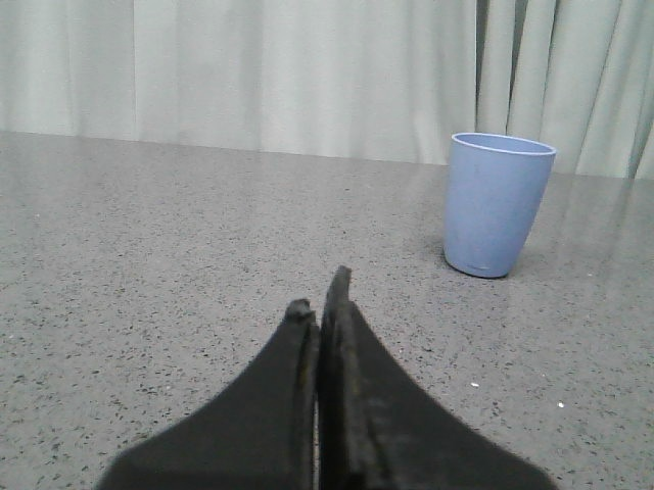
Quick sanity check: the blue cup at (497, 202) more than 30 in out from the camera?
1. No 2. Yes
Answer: 1.
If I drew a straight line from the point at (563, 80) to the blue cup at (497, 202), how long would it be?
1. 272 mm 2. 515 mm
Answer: 2.
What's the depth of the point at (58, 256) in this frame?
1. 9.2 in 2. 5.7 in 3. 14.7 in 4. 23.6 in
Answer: 3.
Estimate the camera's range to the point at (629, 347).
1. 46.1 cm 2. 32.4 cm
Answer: 2.
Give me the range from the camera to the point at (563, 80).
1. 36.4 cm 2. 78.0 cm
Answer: 2.
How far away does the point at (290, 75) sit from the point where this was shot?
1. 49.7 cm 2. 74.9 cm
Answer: 2.
